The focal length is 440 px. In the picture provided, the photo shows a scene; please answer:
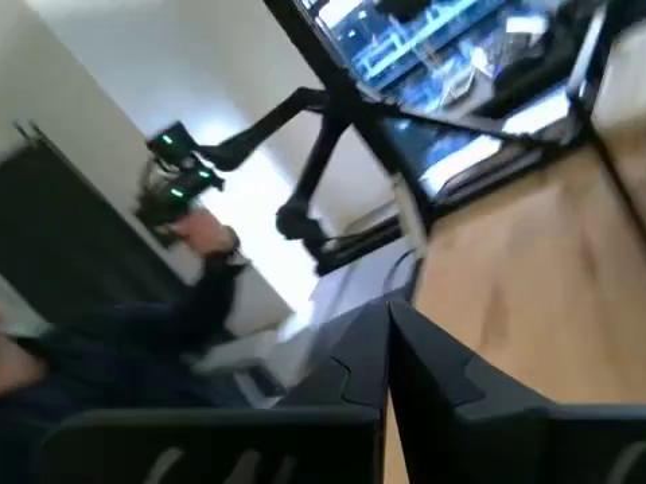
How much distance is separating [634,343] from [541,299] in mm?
110

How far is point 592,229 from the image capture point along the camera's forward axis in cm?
44.3

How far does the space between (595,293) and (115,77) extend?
3.17 m

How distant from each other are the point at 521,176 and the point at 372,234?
0.33 metres

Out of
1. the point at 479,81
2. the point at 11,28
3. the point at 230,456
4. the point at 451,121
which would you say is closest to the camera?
the point at 230,456

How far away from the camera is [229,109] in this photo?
328.4cm

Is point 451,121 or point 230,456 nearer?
point 230,456

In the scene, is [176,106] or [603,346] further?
[176,106]

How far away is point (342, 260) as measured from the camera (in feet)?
3.08

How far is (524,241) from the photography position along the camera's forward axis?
516 mm

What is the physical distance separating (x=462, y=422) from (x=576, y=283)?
0.41m

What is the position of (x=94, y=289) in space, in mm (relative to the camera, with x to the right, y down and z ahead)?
(-1123, 236, 2203)

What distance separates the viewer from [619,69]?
0.34 meters

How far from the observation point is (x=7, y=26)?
2.69m

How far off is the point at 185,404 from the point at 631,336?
54.4 centimetres

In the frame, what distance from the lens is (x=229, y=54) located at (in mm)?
3188

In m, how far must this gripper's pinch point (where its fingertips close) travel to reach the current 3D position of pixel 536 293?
0.38

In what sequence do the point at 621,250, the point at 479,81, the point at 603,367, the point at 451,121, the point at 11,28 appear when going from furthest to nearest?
the point at 11,28, the point at 479,81, the point at 451,121, the point at 621,250, the point at 603,367

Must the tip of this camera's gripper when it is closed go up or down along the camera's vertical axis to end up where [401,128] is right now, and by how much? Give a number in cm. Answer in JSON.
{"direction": "up", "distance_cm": 21.1}

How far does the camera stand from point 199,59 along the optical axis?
10.275 ft

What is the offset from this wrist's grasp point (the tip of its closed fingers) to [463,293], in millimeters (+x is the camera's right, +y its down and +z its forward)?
(155, 44, 414)

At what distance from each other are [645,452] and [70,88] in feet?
11.06

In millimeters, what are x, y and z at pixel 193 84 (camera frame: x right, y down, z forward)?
(-916, -1119, 3138)

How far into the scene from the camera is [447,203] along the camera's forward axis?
74.0cm

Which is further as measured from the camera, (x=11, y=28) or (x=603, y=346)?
(x=11, y=28)

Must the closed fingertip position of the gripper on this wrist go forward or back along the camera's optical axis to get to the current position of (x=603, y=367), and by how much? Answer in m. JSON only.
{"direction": "forward", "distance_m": 0.204}

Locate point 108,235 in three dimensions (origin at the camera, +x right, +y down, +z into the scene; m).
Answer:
(-1.089, -0.031, 2.270)
